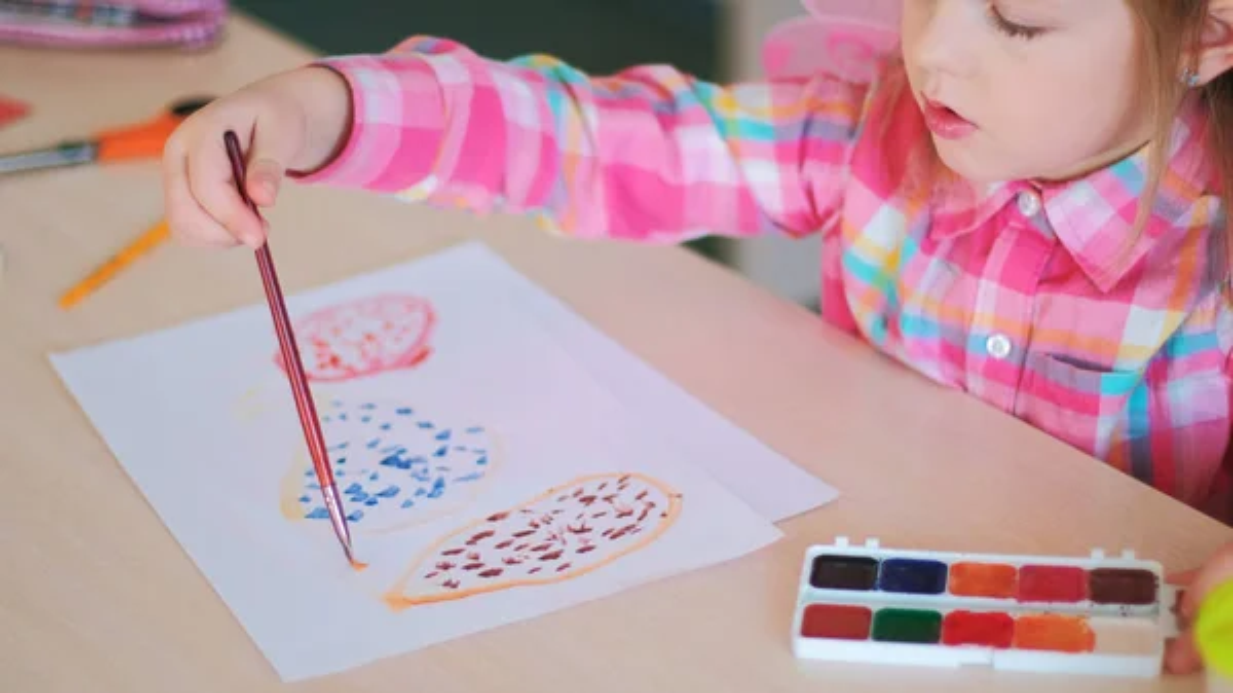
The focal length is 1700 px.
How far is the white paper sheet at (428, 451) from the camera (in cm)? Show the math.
Edges: (50, 359), (830, 495)
Physical size across the view: about 39.1 cm
Apparent size = sqrt((830 - 50)^2 + (495 - 359)^2) = 792 px
Distance = focal length * physical size / apparent size = 1700 * 39.1 / 792 = 83.9 cm
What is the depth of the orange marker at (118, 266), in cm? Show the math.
Edges: (60, 307), (168, 226)
Physical size across the view: about 8.3 cm
Apparent size = sqrt((168 - 60)^2 + (307 - 226)^2) = 135 px
Distance = focal length * physical size / apparent size = 1700 * 8.3 / 135 = 104.5 cm
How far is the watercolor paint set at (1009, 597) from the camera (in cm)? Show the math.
Edges: (797, 597), (1174, 617)
Physical size across the view: about 15.5 cm
Apparent size = sqrt((1174 - 797)^2 + (617 - 597)^2) = 378 px
Distance = focal length * physical size / apparent size = 1700 * 15.5 / 378 = 69.7 cm
